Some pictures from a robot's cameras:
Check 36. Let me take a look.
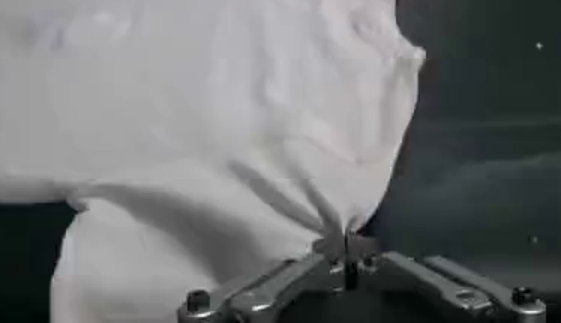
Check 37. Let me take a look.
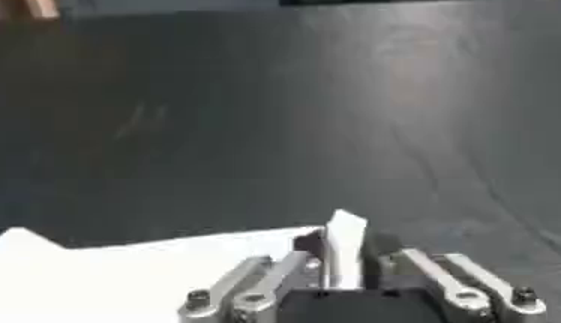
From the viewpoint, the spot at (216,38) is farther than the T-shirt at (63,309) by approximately 8.8 inches.
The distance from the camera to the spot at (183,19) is 19.1 inches.
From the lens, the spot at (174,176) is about 11.2 inches away.
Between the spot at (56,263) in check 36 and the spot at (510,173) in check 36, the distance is 11.2 inches.
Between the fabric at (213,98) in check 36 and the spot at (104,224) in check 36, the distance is 5.3 inches.
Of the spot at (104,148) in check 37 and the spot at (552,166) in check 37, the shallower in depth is the spot at (552,166) in check 37.
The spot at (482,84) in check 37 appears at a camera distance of 13.0 inches.
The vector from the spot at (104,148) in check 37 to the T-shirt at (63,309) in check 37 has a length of 4.8 inches.
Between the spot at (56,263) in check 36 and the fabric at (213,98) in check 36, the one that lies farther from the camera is the fabric at (213,98) in check 36.
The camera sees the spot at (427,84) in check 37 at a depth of 13.3 inches.
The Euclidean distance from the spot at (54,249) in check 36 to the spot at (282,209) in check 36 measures 5.3 inches.
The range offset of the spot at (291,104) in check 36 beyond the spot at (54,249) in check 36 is 2.9 inches.
